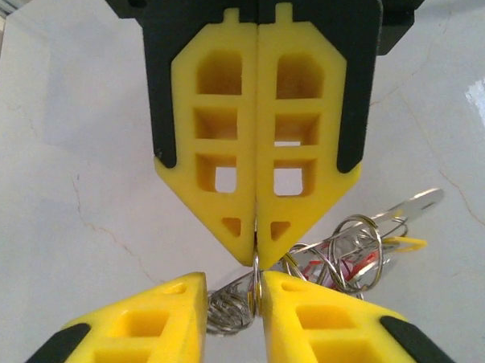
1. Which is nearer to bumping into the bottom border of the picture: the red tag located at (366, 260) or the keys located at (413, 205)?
the red tag
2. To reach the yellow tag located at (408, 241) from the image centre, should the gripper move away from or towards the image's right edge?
towards
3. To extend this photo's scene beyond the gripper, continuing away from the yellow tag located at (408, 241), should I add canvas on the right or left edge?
left
